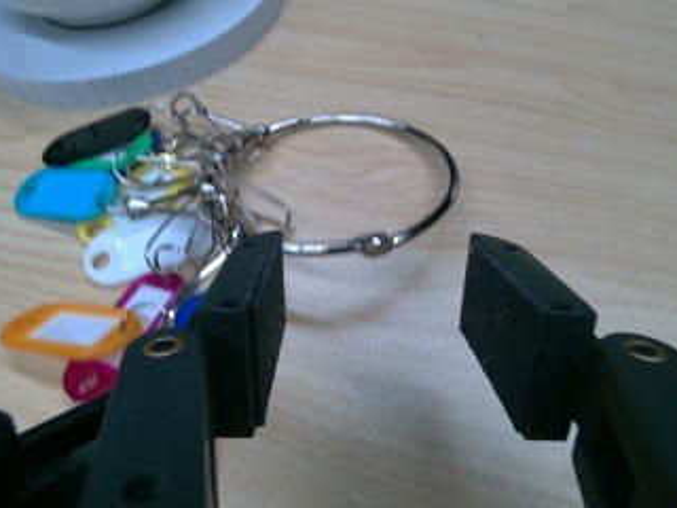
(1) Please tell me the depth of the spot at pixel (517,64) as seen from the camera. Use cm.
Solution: 20.8 cm.
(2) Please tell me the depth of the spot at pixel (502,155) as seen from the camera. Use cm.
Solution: 17.9 cm.
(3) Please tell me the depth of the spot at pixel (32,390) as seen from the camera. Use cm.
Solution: 13.8 cm.
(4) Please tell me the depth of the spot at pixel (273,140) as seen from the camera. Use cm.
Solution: 19.0 cm.
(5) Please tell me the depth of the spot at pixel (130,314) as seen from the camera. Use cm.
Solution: 13.8 cm.
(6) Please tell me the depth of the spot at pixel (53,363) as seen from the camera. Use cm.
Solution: 14.2 cm.
